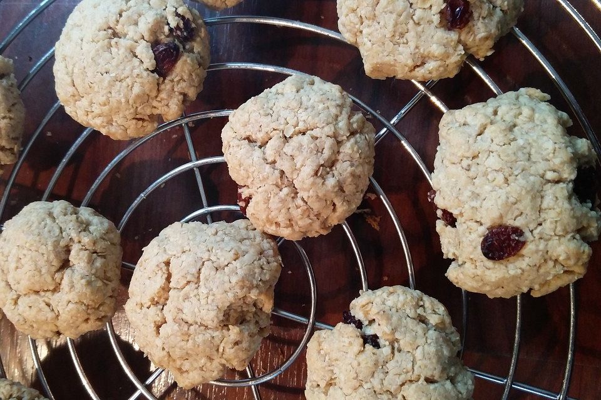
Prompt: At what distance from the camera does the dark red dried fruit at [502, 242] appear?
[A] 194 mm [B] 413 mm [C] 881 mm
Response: A

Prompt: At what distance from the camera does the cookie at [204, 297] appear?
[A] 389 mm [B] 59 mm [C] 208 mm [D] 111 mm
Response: C

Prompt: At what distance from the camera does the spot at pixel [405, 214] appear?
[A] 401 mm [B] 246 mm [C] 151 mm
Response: B

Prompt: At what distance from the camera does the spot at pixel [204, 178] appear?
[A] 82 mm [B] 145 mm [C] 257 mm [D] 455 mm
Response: C

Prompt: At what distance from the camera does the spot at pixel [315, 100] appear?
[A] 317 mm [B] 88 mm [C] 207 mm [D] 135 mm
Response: C

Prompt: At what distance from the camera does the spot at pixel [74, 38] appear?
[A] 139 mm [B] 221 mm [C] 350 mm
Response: B

